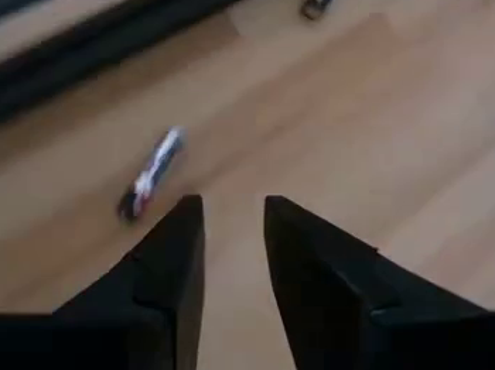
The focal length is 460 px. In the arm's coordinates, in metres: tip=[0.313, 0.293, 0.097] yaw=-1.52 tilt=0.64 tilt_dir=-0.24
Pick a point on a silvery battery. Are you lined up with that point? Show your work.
Silvery battery: pixel (149, 175)
Spot straight below the gripper: (170, 234)
Gap right in the picture ≈ -0.011 m
Gap up in the picture ≈ 0.025 m
Picture right, in the arm's axes = (cos(yaw), sin(yaw)) = (cos(-1.52), sin(-1.52)) = (0.051, -0.999)
Picture up, in the arm's axes = (-sin(yaw), cos(yaw)) = (0.999, 0.051)
Move = gap right × picture right + gap up × picture up = -0.011 × (0.051, -0.999) + 0.025 × (0.999, 0.051) = (0.024, 0.012) m
Target = tip + move = (0.313, 0.293) + (0.024, 0.012) = (0.337, 0.305) m
Length of the move = √(0.024² + 0.012²) = 0.027 m
Lined up (within 0.02 m)? 0.027 ≥ 0.02, so no
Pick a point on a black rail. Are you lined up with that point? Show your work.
Black rail: pixel (91, 34)
Spot straight below the gripper: (170, 234)
Gap right in the picture ≈ -0.038 m
Gap up in the picture ≈ 0.078 m
Picture right, in the arm's axes = (cos(yaw), sin(yaw)) = (cos(-1.52), sin(-1.52)) = (0.051, -0.999)
Picture up, in the arm's axes = (-sin(yaw), cos(yaw)) = (0.999, 0.051)
Move = gap right × picture right + gap up × picture up = -0.038 × (0.051, -0.999) + 0.078 × (0.999, 0.051) = (0.076, 0.042) m
Target = tip + move = (0.313, 0.293) + (0.076, 0.042) = (0.389, 0.335) m
Length of the move = √(0.076² + 0.042²) = 0.087 m
Lined up (within 0.02 m)? 0.087 ≥ 0.02, so no
